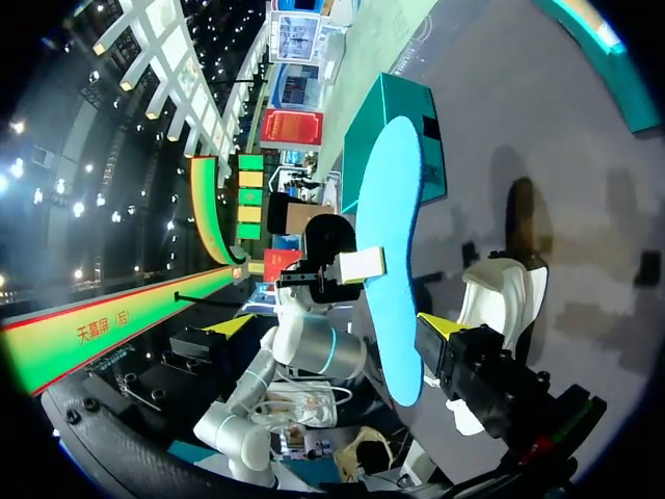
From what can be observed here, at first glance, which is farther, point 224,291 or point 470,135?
point 224,291

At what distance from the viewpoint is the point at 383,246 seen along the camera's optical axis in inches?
6.55

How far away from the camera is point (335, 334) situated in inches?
14.96

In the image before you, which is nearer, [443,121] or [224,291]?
[443,121]

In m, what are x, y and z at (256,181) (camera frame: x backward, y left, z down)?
(-7.234, 2.863, -2.041)

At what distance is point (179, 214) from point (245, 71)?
242.63 inches

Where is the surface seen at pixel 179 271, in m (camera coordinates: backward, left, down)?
(-6.119, 5.443, 1.125)

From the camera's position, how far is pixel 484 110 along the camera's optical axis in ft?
0.924

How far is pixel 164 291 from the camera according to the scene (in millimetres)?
5060

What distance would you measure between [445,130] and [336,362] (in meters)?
0.527

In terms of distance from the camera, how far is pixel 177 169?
546.3cm

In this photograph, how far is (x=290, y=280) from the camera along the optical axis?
23.2 cm

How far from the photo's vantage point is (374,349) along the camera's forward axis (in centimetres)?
71.5

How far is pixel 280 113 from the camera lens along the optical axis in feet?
21.791

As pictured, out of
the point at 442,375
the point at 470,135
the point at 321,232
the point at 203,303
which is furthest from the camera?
the point at 203,303

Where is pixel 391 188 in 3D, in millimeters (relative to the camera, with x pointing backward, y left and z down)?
(-169, -43, -40)

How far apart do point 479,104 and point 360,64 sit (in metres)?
4.402

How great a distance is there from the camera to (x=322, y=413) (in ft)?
3.494

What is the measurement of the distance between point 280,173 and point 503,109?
298.33 inches

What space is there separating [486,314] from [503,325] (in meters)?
0.046

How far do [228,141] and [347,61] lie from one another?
18.396ft

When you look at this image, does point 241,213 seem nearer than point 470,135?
No

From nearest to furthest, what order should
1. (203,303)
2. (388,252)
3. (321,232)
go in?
(388,252), (321,232), (203,303)
